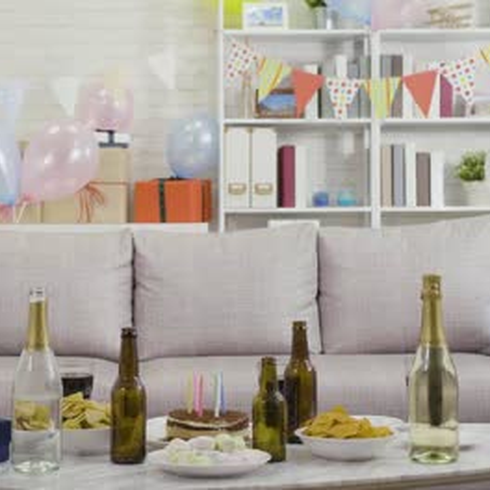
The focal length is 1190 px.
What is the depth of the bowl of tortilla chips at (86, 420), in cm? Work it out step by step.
Opposite edges: (79, 392), (79, 455)
Actual size ≈ 11.7 cm
Size in the image = 455 - 392 = 63 px
Depth = focal length × actual size / size in the image = 1190 × 11.7 / 63 = 221.0 cm
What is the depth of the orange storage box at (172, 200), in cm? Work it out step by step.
Opposite edges: (133, 200), (212, 200)
Actual size ≈ 37.0 cm
Size in the image = 212 - 133 = 79 px
Depth = focal length × actual size / size in the image = 1190 × 37.0 / 79 = 557.3 cm
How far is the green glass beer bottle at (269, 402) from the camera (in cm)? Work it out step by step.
Opposite edges: (268, 356), (271, 461)
Actual size ≈ 19.3 cm
Size in the image = √((271 - 268)² + (461 - 356)²) = 105 px
Depth = focal length × actual size / size in the image = 1190 × 19.3 / 105 = 218.7 cm
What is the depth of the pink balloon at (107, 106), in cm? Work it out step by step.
Opposite edges: (76, 106), (133, 106)
Actual size ≈ 26.6 cm
Size in the image = 133 - 76 = 57 px
Depth = focal length × actual size / size in the image = 1190 × 26.6 / 57 = 555.3 cm
